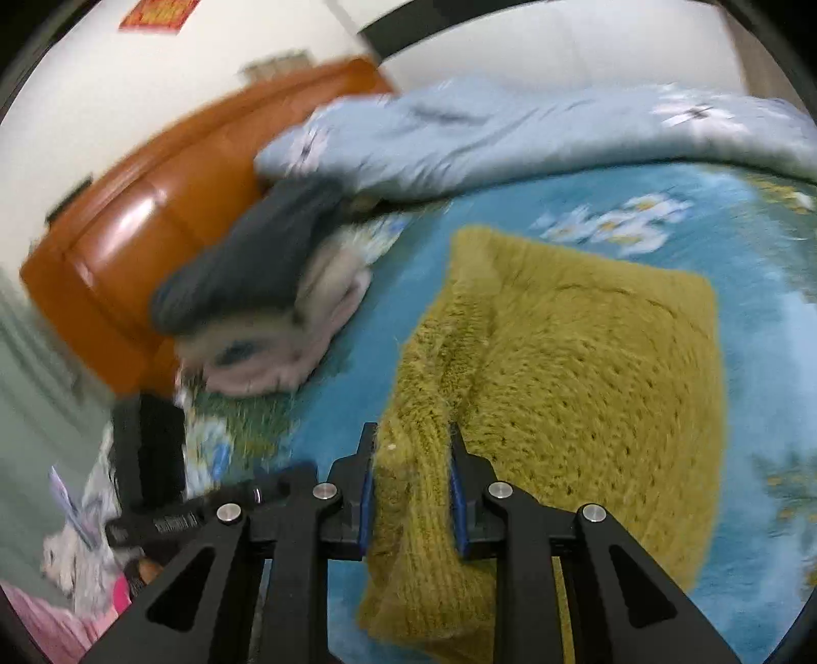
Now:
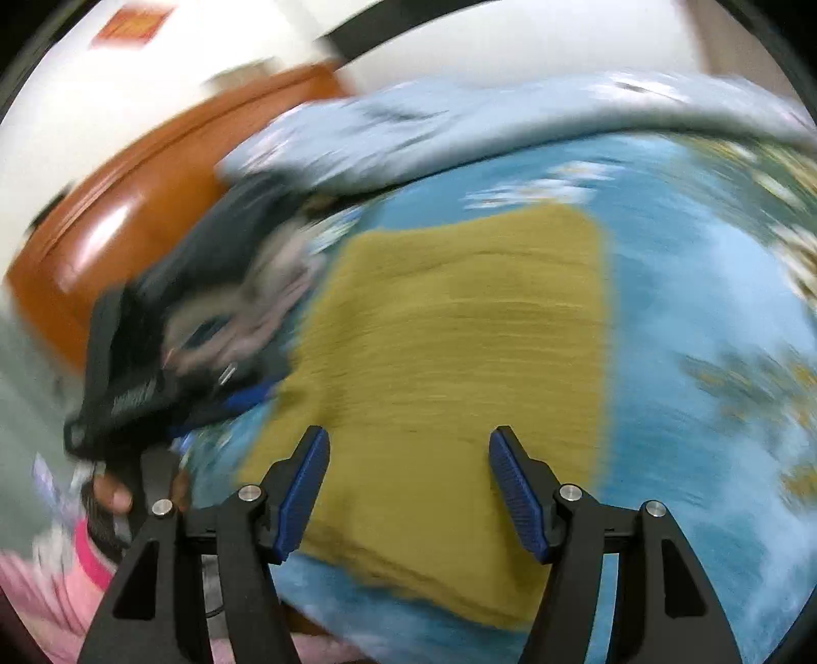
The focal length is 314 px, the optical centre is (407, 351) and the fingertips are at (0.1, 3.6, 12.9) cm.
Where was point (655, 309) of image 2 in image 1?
[735, 397]
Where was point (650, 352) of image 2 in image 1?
[730, 449]
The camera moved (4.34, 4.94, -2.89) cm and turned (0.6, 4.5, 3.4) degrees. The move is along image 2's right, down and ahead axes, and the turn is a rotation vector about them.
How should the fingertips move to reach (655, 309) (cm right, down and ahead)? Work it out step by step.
In image 1: (735, 397)
Lens distortion: too large to triangulate
Depth by eye ≈ 17.1 cm
Right of the camera ≈ 17.8 cm
Down from the camera ≈ -3.0 cm
Offset = (right, down, depth) - fingertips = (17.8, -3.0, 17.1) - (0.1, 3.6, 12.9) = (17.7, -6.6, 4.2) cm
Would the fingertips close on that exact spot? no
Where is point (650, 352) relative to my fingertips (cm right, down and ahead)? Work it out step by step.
In image 1: (730, 449)
Lens distortion: too large to triangulate
Depth by eye ≈ 15.7 cm
Right of the camera ≈ 15.6 cm
Down from the camera ≈ 0.1 cm
Offset = (right, down, depth) - fingertips = (15.6, 0.1, 15.7) - (0.1, 3.6, 12.9) = (15.5, -3.5, 2.8) cm
Would the fingertips close on that exact spot? no
